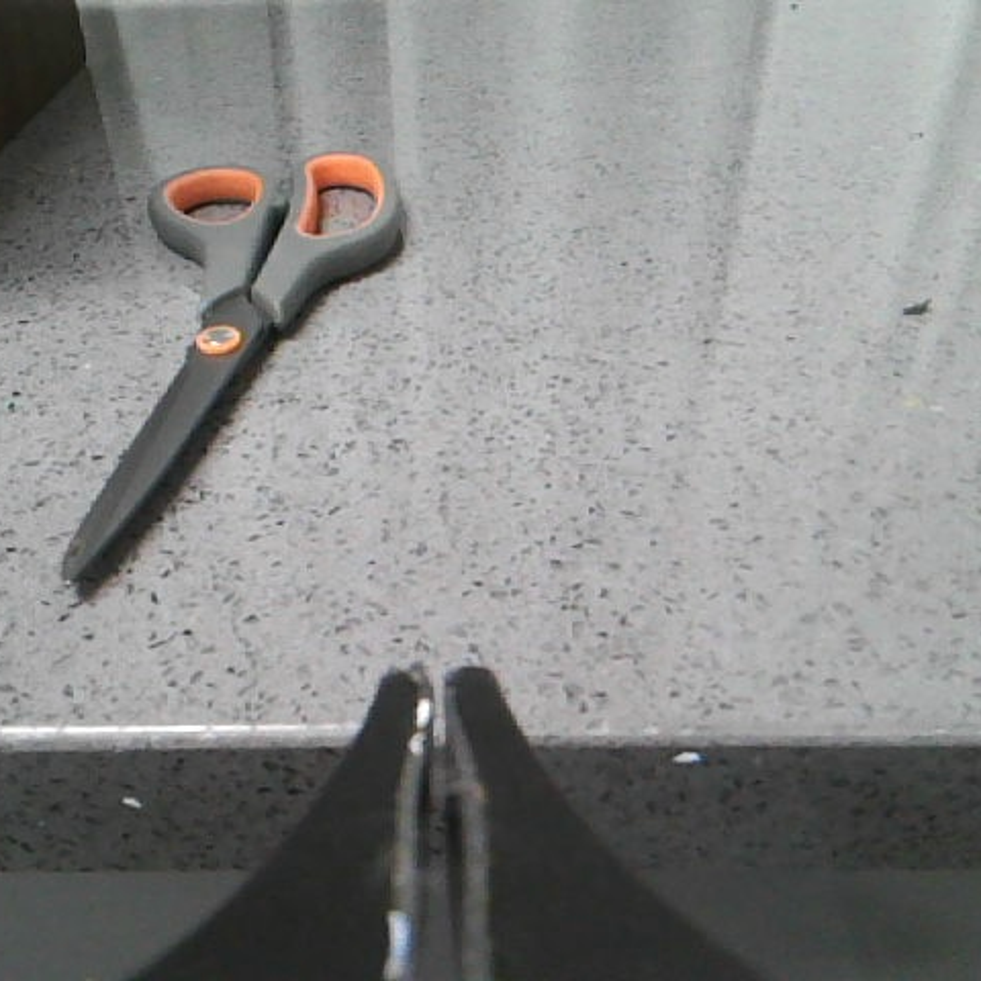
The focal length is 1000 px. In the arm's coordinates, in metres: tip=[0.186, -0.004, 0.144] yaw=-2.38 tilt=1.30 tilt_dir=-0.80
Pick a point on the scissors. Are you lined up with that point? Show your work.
Scissors: pixel (256, 268)
Where the gripper would land, going straight down: (456, 914)
Offset right in the image ≈ -0.049 m
Offset up in the image ≈ 0.185 m
Image right, in the arm's axes = (cos(yaw), sin(yaw)) = (cos(-2.38), sin(-2.38)) = (-0.724, -0.690)
Image up, in the arm's axes = (-sin(yaw), cos(yaw)) = (0.690, -0.724)
Move = offset right · image right + offset up · image up = -0.049 · (-0.724, -0.690) + 0.185 · (0.690, -0.724) = (0.163, -0.100) m
New position = tip + move = (0.186, -0.004) + (0.163, -0.100) = (0.349, -0.104) m
Distance to move = √(0.163² + (-0.100)²) = 0.191 m
Lined up (within 0.02 m)? 0.191 ≥ 0.02, so no
